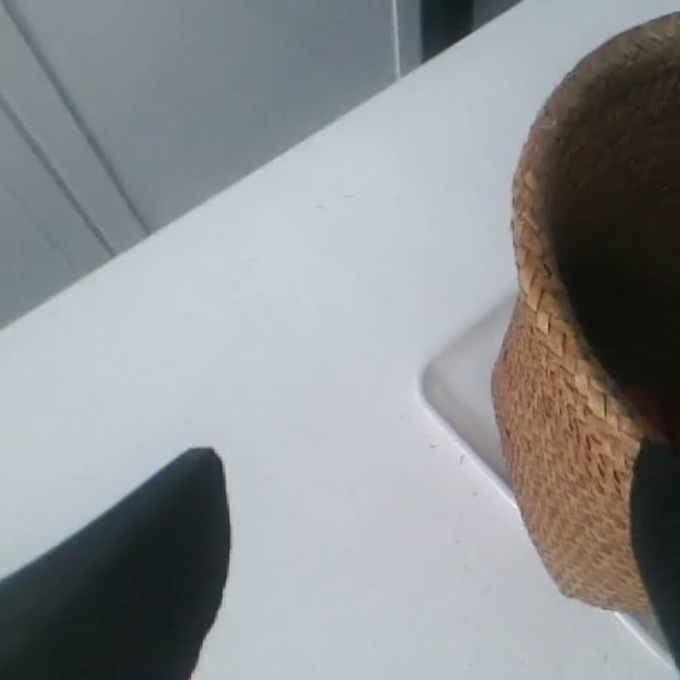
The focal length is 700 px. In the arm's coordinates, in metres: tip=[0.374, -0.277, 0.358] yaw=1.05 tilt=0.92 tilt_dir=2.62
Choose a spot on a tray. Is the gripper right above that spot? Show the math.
Tray: pixel (465, 384)
Where the gripper would land: (423, 674)
Offset right in the picture ≈ 0.031 m
Offset up in the picture ≈ 0.183 m
Picture right, in the arm's axes = (cos(yaw), sin(yaw)) = (cos(1.05), sin(1.05)) = (0.498, 0.867)
Picture up, in the arm's axes = (-sin(yaw), cos(yaw)) = (-0.867, 0.498)
Move = offset right · picture right + offset up · picture up = 0.031 · (0.498, 0.867) + 0.183 · (-0.867, 0.498) = (-0.143, 0.118) m
Goal = tip + move = (0.374, -0.277) + (-0.143, 0.118) = (0.231, -0.159) m
Distance to move = √((-0.143)² + 0.118²) = 0.185 m
Lined up (within 0.02 m)? 0.185 ≥ 0.02, so no
